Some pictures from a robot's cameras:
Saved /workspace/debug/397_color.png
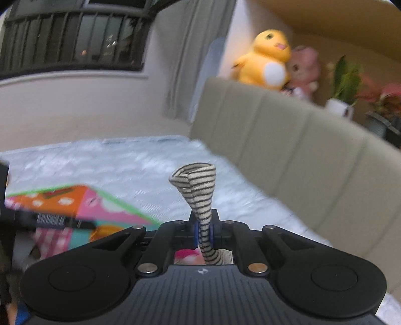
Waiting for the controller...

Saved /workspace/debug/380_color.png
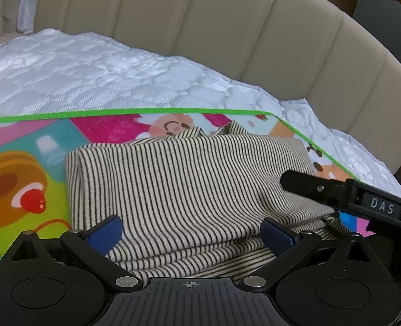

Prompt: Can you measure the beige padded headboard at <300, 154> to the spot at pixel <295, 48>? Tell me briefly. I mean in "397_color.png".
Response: Approximately 848 millimeters.

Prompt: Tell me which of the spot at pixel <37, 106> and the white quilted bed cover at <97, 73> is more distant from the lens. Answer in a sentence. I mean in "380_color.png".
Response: That would be the white quilted bed cover at <97, 73>.

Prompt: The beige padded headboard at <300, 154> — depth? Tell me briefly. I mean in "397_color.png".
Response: Looks like 544 millimeters.

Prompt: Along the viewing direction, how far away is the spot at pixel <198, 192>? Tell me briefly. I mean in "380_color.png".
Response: Around 171 millimeters.

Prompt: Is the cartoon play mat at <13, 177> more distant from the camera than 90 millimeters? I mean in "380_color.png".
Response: Yes

